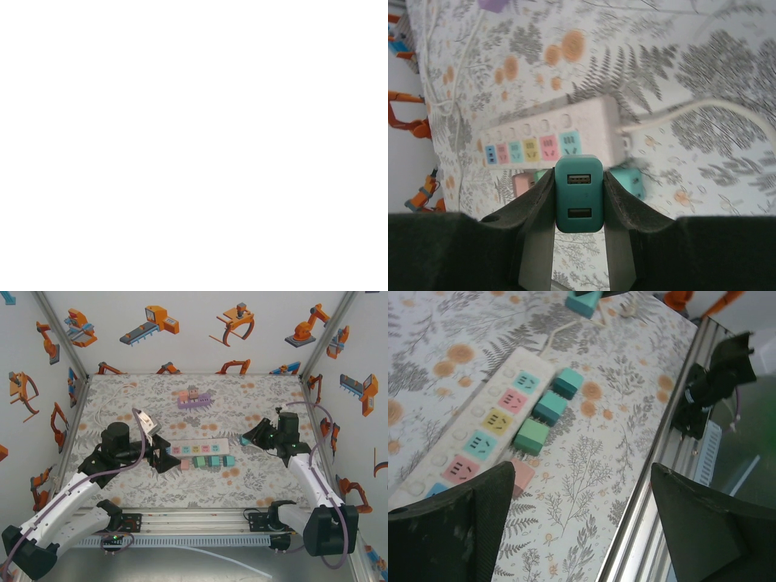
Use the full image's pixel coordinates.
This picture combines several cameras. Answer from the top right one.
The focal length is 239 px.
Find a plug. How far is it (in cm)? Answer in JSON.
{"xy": [580, 193], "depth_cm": 12.5}
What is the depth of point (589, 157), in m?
0.127
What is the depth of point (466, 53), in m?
0.505
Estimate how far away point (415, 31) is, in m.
0.693
